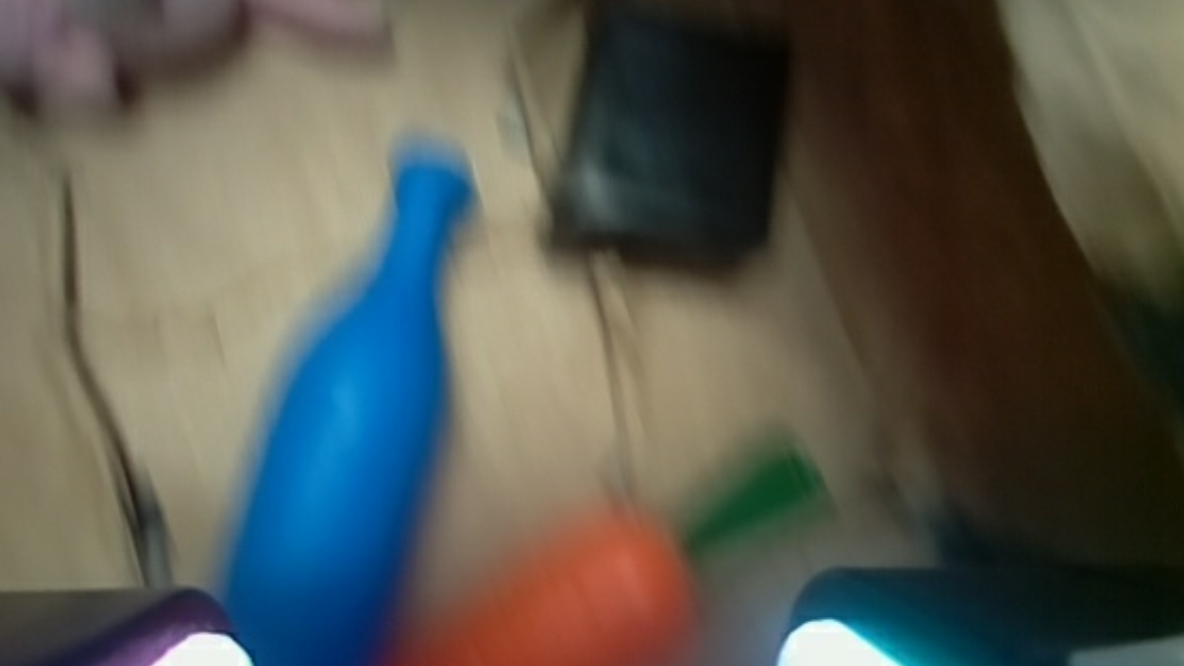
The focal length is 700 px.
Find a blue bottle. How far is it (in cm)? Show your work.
Pixel: (349, 442)
Edge pixels: (274, 421), (433, 465)
Apparent size = √((433 − 274)² + (465 − 421)²) = 165 px
True size ≈ 3.1 cm
Depth = focal length × true size ÷ apparent size = 700 × 3.1 ÷ 165 = 13.2 cm
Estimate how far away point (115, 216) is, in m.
0.15
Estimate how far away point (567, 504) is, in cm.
15.1
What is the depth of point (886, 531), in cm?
15.4
